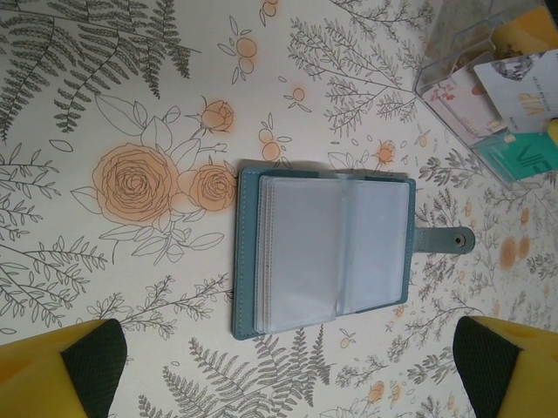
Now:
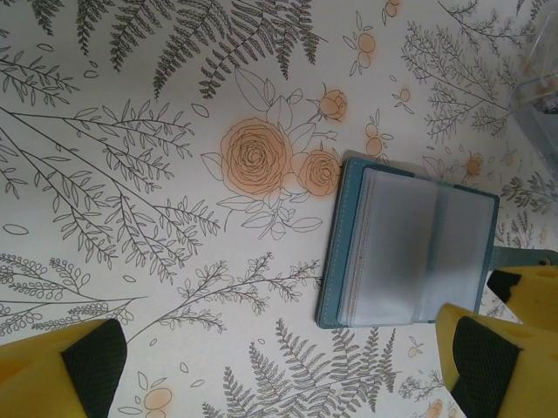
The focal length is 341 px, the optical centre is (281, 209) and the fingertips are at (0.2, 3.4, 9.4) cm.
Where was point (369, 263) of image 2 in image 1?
[278, 269]
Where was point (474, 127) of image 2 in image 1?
[381, 115]
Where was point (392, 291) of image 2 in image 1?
[309, 290]
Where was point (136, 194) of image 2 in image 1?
[0, 244]
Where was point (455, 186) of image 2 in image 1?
[365, 178]
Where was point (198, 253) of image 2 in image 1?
[86, 291]
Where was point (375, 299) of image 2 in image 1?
[291, 302]
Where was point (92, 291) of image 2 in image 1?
out of view
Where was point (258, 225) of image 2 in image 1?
[151, 251]
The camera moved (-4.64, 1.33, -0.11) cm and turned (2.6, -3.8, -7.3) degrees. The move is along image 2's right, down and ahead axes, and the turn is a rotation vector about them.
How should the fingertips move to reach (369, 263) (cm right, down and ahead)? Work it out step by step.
Same point in image 1: (278, 269)
Lens distortion: small
Corrected for the turn = (278, 269) rotated by (-2.6, 3.8, 7.3) degrees = (292, 286)
Parallax in x = 292 - 369 = -77 px
Pixels from centre = 292 - 281 = 11 px
Depth = (focal length * move right - pixels from centre * move ahead) / parallax = (341 * (-4.64) - 11 * (-0.11)) / (-77) = (-1582.24 - (-1.21)) / (-77) = -1581.03 / (-77) = 20.5 cm
Right of the camera = (x - centre x) * depth / focal length = (369 - 281) * 20.5 / 341 = 5.3 cm
Down from the camera = (y - centre y) * depth / focal length = (263 - 209) * 20.5 / 341 = 3.2 cm
From the fingertips = (right, down, depth) - fingertips = (5.3, 3.2, 20.5) - (0.2, 3.4, 9.4) = (5.1, -0.2, 11.1) cm
If I closed now, would that point be between the fingertips? no
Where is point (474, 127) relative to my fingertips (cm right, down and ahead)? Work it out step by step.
Same point in image 1: (381, 115)
Lens distortion: small
Corrected for the turn = (381, 115) rotated by (-2.6, 3.8, 7.3) degrees = (415, 144)
Parallax in x = 415 - 474 = -59 px
Pixels from centre = 415 - 281 = 134 px
Depth = (focal length * move right - pixels from centre * move ahead) / parallax = (341 * (-4.64) - 134 * (-0.11)) / (-59) = (-1582.24 - (-14.74)) / (-59) = -1567.5 / (-59) = 26.6 cm
Right of the camera: about 15.2 cm
Down from the camera: about -6.5 cm
From the fingertips = (right, down, depth) - fingertips = (15.2, -6.5, 26.6) - (0.2, 3.4, 9.4) = (15.0, -9.9, 17.2) cm
If I closed now, would that point be between the fingertips? no
